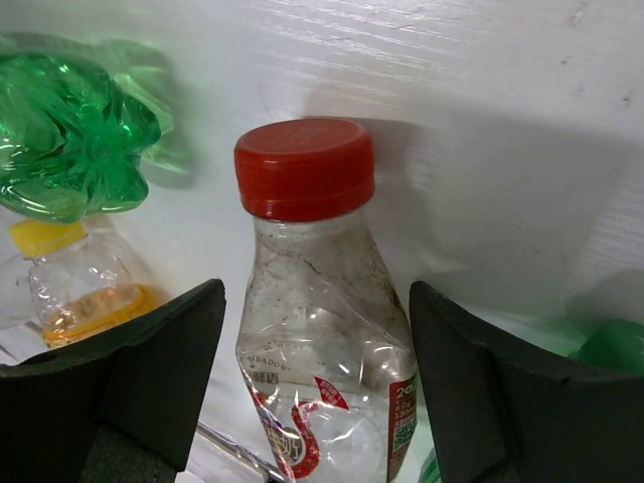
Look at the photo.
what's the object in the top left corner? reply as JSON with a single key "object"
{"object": "crumpled green plastic bottle"}

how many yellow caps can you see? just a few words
one yellow cap

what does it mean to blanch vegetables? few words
boil briefly, then chill in ice water

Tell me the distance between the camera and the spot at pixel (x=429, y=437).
19.4 centimeters

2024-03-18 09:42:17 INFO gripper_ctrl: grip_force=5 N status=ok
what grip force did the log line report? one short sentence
The logged grip force was 5 N.

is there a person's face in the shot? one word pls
No

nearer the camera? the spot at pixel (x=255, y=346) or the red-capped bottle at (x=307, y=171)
the red-capped bottle at (x=307, y=171)

